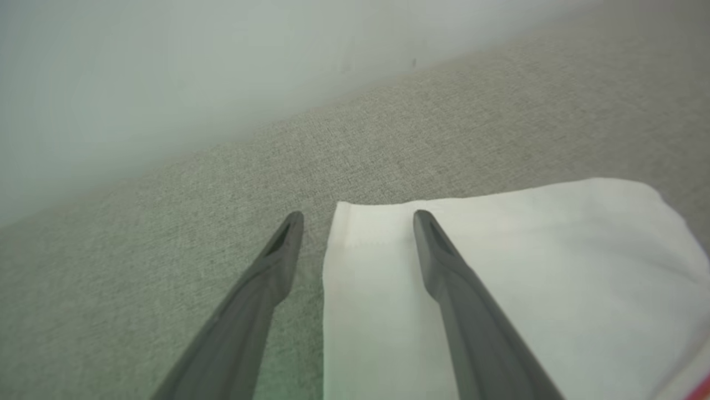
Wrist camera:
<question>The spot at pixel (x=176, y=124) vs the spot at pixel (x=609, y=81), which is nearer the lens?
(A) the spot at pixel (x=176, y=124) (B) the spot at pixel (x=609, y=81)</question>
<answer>B</answer>
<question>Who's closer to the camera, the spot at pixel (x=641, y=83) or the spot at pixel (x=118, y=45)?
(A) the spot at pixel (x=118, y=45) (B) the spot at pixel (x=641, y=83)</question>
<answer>B</answer>
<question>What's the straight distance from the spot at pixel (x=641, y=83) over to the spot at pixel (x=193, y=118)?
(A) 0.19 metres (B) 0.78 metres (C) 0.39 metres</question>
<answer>C</answer>
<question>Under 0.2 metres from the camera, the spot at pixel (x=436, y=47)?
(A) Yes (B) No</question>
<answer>B</answer>
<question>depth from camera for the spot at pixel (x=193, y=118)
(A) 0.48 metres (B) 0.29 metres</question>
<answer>B</answer>
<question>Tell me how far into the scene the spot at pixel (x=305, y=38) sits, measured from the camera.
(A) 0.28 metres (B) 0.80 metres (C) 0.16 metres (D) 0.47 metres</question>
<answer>A</answer>
